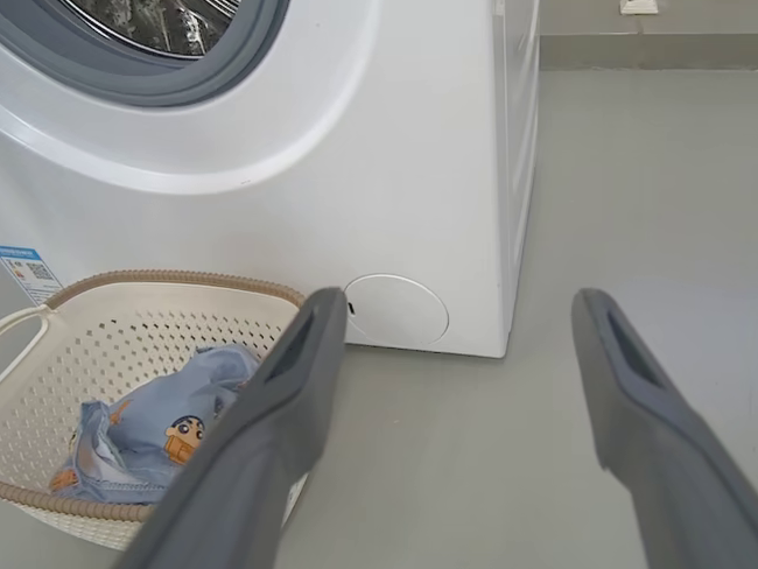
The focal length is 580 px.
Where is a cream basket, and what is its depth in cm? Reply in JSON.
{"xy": [127, 322], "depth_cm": 57.6}
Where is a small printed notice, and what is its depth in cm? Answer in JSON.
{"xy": [23, 261], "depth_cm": 63.2}
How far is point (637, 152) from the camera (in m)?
0.871
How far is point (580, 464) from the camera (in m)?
0.490
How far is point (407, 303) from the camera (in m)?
0.540
